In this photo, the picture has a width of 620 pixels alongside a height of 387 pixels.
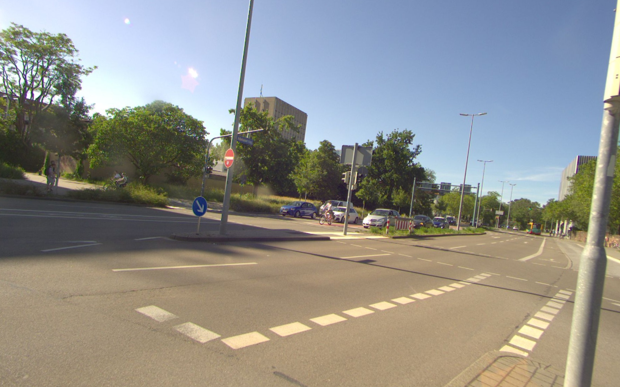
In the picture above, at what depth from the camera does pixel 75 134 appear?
63.8 feet

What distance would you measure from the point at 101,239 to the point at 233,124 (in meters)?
39.3

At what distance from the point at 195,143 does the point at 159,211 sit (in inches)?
393

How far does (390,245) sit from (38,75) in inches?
2148

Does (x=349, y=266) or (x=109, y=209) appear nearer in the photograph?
(x=349, y=266)

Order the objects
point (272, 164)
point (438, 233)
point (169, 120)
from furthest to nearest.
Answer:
1. point (272, 164)
2. point (169, 120)
3. point (438, 233)

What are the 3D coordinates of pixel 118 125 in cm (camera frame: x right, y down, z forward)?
(-1576, -539, 2826)

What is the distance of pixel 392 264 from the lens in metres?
10.1

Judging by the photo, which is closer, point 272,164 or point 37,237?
point 37,237

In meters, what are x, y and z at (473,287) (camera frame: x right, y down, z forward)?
(3.81, 2.12, 8.10)

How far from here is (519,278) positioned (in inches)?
410

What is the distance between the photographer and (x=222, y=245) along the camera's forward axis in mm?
9991

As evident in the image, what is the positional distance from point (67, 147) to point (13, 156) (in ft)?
105

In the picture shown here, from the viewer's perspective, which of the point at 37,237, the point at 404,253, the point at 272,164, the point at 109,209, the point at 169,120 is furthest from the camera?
the point at 272,164

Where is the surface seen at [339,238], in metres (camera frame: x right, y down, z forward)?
(1.35, 1.98, 15.62)

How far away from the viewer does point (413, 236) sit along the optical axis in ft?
71.4

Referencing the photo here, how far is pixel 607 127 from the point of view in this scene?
8.73 feet

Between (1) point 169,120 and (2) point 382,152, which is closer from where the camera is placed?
(1) point 169,120

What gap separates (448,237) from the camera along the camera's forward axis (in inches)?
1023

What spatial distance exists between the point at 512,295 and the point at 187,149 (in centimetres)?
2588

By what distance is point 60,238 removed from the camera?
792 cm

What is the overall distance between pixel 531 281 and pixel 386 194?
222 feet

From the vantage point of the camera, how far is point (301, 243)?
1244 cm
